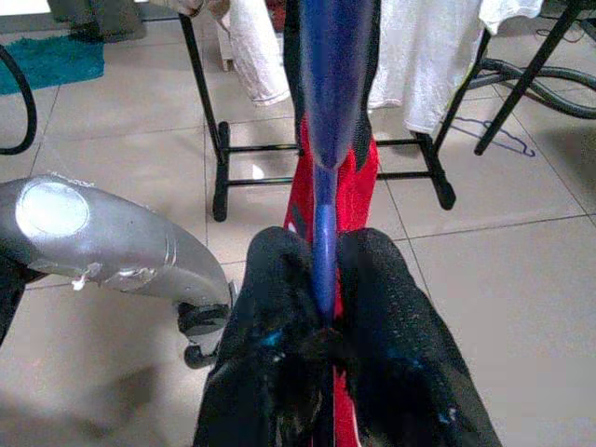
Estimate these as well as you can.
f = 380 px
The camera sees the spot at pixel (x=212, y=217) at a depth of 106.4 cm.
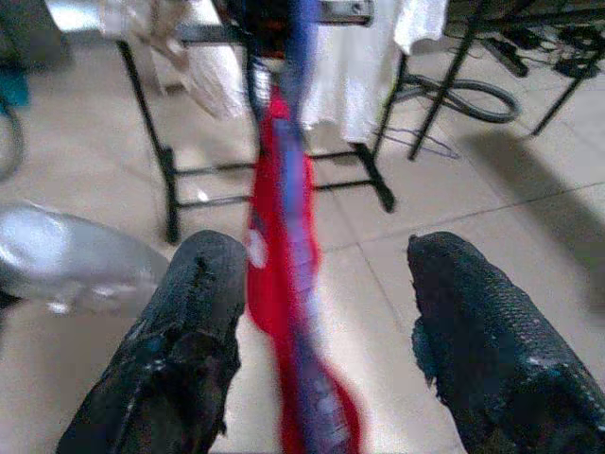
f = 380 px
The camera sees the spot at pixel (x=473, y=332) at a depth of 6.7 cm.
